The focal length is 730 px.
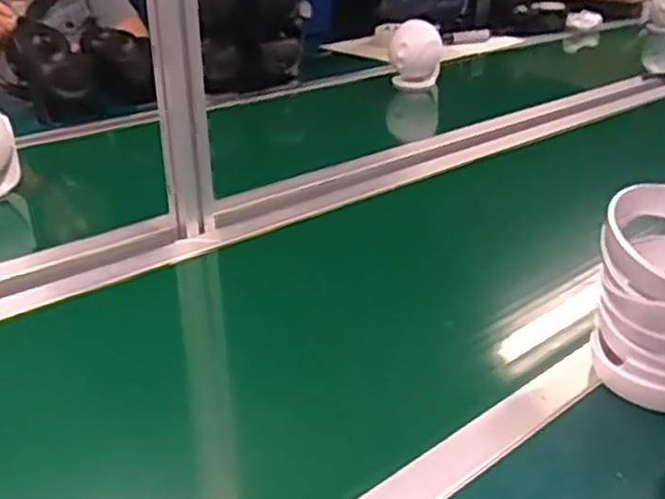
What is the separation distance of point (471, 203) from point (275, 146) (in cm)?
46.7

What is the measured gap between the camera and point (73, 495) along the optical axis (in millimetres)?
1961

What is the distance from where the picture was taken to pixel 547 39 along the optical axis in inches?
88.25

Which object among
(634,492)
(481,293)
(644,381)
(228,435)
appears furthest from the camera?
(481,293)

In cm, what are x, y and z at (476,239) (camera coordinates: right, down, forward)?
(28.0, -2.0, 141.7)

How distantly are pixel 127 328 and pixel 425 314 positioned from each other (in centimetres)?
98.7

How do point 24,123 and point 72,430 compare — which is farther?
point 72,430

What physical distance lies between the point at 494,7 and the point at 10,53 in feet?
4.82

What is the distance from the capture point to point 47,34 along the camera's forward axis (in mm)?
1410

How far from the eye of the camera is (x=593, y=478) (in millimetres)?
524

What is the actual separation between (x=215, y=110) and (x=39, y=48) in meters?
0.35

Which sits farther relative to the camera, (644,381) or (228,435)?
(228,435)

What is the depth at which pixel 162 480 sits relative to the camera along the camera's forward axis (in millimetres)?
2035

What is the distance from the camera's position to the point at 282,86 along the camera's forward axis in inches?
61.59

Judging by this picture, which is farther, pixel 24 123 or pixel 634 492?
pixel 24 123

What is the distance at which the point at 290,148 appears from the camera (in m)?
1.61

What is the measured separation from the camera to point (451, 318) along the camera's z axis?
1415 mm

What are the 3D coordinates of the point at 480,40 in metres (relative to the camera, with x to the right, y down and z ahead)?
(0.412, -0.580, 2.021)

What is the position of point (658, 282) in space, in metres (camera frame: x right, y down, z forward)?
(0.238, 0.024, 0.528)

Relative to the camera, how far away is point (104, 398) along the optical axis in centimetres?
201.7

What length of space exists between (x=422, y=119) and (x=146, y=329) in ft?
3.27

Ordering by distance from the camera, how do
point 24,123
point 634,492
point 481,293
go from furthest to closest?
point 24,123, point 481,293, point 634,492

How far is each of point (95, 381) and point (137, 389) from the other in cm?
11.4
